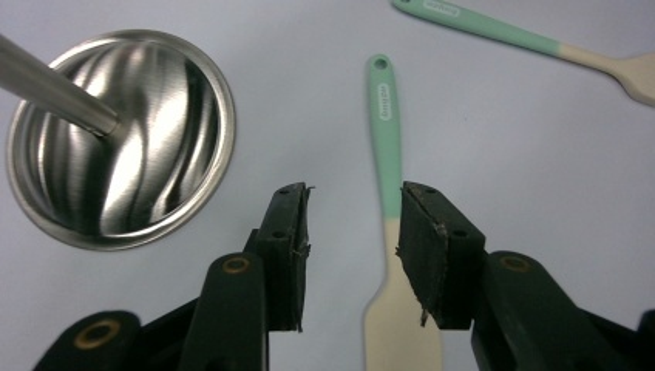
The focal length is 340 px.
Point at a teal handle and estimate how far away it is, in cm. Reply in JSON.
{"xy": [383, 98], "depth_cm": 20.6}
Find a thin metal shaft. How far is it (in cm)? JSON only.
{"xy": [28, 78], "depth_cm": 13.9}
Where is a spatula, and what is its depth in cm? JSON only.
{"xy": [634, 71], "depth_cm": 20.2}
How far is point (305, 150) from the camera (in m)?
0.20
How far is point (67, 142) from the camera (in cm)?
20.4
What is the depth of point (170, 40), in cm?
22.3
